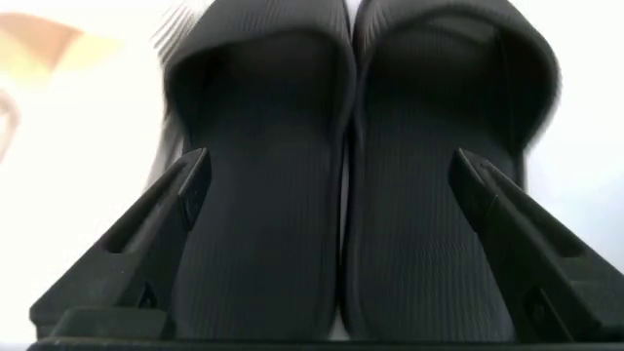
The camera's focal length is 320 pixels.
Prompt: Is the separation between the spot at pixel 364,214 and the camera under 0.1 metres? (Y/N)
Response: N.

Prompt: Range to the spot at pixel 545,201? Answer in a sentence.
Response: It's roughly 0.210 metres from the lens.

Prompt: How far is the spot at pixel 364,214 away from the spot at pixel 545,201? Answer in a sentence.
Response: I'd say 0.125 metres.

